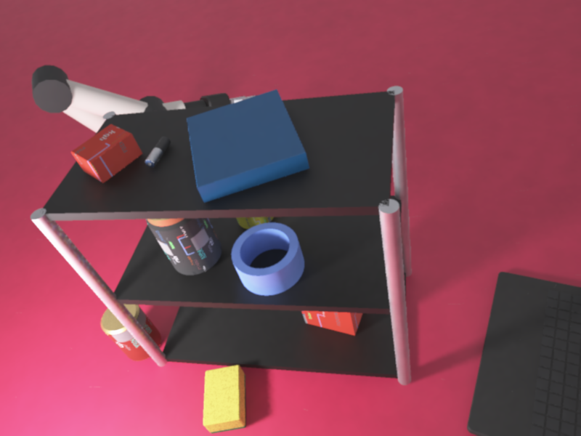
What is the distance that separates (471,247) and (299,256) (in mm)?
423

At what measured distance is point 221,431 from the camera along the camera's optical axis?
79.3 cm

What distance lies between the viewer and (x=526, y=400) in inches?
28.34

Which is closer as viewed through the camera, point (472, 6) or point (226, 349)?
point (226, 349)

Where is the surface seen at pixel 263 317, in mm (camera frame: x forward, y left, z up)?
(918, 51, -192)

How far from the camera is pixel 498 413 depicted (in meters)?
0.715

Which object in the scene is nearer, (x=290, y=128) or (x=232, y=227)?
(x=290, y=128)

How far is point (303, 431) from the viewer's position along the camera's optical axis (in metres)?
0.769

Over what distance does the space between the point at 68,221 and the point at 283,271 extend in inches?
33.02

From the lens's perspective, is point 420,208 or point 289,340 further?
point 420,208

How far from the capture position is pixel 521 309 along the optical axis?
0.821 meters

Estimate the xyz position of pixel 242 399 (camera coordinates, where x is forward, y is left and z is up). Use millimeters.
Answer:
(807, 81, -307)

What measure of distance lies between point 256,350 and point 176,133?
0.421 m

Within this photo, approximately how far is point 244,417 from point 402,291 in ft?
1.233

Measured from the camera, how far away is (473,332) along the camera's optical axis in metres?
0.823

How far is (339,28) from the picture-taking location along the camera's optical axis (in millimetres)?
1714

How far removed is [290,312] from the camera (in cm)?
91.5

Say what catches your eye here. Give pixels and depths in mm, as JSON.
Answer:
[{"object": "box", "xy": [244, 145], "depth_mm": 589}, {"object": "sponge", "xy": [224, 400], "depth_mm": 792}, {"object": "battery", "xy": [157, 152], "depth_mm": 644}]
